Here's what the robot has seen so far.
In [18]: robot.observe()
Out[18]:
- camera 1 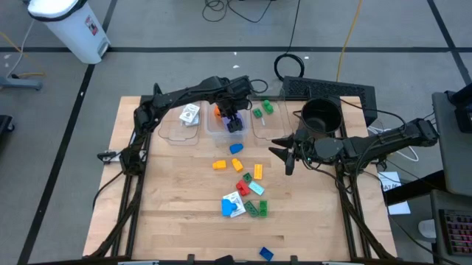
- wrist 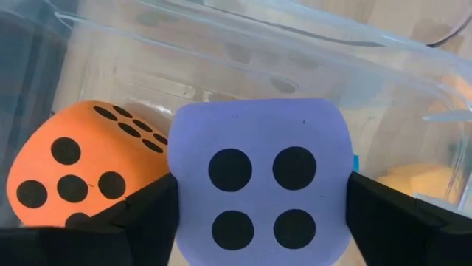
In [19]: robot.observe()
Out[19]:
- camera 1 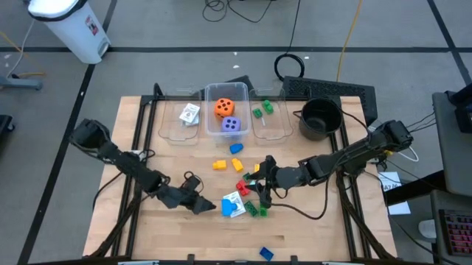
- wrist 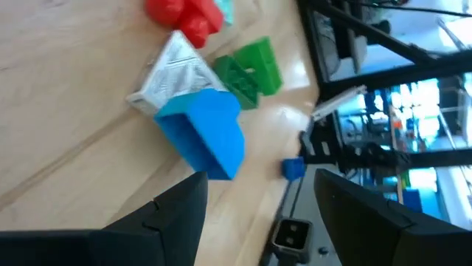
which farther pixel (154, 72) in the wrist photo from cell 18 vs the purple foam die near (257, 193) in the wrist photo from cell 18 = pixel (154, 72) in the wrist photo from cell 18
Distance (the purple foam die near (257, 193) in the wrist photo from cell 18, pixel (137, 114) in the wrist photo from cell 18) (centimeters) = 16.4
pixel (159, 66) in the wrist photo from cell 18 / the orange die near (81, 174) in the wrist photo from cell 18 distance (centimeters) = 11.6
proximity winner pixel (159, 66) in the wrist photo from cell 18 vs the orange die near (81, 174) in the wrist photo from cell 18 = orange die near (81, 174) in the wrist photo from cell 18
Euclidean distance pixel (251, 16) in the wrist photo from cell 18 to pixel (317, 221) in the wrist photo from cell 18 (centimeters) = 18.4
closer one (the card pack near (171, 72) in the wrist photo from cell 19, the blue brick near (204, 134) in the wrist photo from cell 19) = blue brick
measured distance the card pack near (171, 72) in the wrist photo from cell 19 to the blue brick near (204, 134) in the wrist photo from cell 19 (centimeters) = 5.9
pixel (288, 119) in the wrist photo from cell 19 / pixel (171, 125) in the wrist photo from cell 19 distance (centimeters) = 28.5
